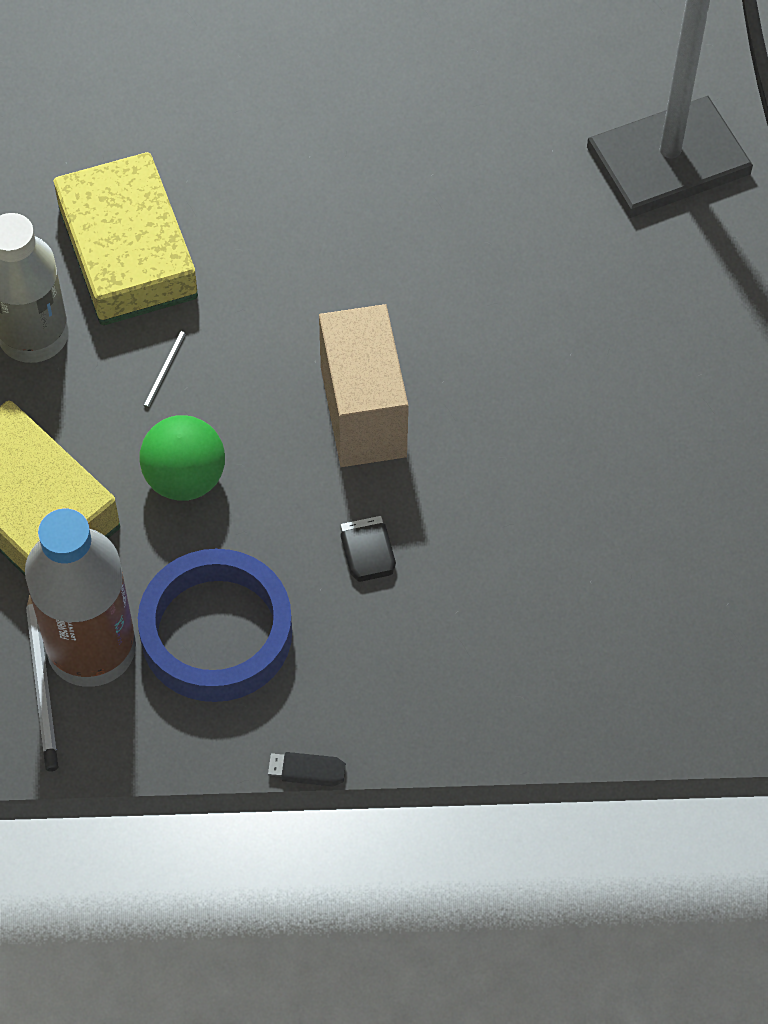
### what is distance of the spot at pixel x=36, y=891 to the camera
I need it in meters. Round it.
The depth is 2.3 metres.

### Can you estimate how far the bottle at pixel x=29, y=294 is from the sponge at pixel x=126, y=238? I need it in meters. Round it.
I get 0.1 metres.

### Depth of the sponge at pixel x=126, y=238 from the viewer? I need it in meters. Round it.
The depth is 1.6 metres.

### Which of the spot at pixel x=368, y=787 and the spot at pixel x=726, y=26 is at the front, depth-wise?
I'd say the spot at pixel x=368, y=787.

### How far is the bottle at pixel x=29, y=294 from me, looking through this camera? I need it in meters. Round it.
The bottle at pixel x=29, y=294 sits about 1.5 metres away.

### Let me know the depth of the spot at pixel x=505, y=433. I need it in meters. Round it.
Close to 1.6 metres.

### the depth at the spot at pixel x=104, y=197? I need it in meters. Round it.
Roughly 1.6 metres.

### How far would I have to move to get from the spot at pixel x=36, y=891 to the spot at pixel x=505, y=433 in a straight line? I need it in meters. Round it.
The distance is about 0.9 metres.

